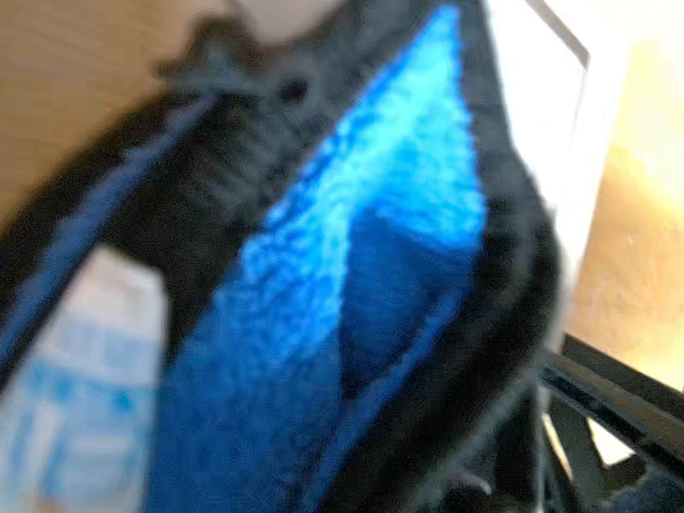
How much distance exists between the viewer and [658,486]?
0.101m

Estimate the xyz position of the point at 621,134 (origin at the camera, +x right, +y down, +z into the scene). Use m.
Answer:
(0.150, -0.061, 0.195)

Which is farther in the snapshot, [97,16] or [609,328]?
[609,328]

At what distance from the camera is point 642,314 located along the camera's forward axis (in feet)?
0.946

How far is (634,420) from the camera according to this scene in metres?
0.104

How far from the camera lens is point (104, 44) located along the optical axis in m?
0.064

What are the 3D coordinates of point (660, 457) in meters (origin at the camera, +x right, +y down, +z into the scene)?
(0.089, 0.053, 0.099)

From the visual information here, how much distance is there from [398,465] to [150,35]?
0.087 meters

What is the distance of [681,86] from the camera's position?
23.9cm

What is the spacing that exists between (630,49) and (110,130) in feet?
0.753

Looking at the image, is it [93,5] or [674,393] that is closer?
[93,5]

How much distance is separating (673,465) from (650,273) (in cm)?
24.0

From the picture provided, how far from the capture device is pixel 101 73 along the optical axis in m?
0.065

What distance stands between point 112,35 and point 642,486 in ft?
0.539

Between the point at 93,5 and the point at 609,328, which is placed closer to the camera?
the point at 93,5

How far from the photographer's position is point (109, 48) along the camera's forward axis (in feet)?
0.212

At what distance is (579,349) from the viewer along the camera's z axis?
0.141 meters
